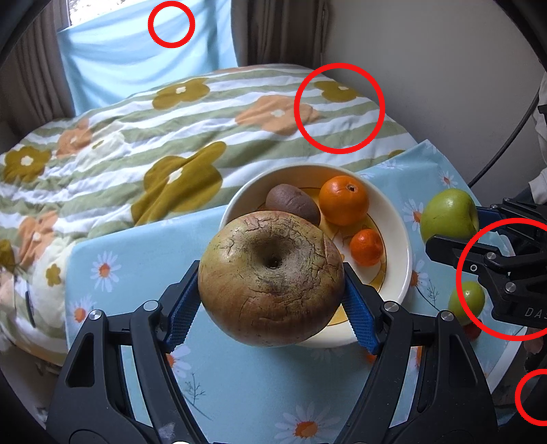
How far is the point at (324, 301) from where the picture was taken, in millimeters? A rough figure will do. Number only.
76
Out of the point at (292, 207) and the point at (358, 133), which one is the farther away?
point at (358, 133)
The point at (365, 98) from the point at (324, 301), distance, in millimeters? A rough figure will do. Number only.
931
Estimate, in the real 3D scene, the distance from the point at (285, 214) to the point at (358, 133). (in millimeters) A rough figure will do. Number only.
646
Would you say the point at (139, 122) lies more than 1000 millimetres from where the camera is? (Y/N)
N
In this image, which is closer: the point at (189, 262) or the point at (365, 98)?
point at (189, 262)
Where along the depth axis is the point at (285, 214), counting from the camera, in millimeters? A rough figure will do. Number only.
103
